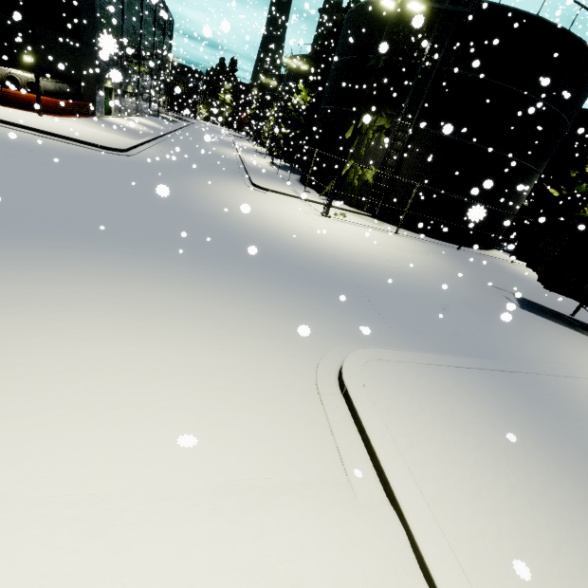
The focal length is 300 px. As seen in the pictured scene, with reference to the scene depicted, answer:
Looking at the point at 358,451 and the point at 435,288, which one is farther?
the point at 435,288

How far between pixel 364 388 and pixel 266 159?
37.1 m

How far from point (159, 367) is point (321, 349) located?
299cm

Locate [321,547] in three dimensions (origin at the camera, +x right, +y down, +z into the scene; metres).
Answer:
(0.28, 2.50, 3.01)

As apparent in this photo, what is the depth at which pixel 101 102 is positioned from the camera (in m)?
27.3

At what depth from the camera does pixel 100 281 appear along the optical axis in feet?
19.7

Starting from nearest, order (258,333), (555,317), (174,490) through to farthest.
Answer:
(174,490) → (258,333) → (555,317)

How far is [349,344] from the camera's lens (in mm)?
6452

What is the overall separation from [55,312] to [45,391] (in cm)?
171

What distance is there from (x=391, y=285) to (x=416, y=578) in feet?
27.8

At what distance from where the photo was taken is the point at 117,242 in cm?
764

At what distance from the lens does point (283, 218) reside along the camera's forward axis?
1457 cm

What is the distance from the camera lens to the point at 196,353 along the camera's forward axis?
5032 mm

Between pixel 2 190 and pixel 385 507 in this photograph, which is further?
pixel 2 190

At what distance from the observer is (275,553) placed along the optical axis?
2.87m

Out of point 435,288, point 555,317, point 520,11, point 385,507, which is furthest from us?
point 520,11

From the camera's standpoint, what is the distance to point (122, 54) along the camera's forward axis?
1193 inches

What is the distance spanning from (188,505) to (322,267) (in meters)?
8.04

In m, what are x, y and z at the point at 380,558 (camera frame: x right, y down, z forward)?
(0.87, 2.66, 3.08)

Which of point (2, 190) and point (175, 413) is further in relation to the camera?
point (2, 190)

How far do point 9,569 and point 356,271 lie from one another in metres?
10.0

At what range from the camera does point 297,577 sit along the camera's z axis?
276 cm

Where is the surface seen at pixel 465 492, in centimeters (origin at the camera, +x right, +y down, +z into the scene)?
(216, 251, 386)
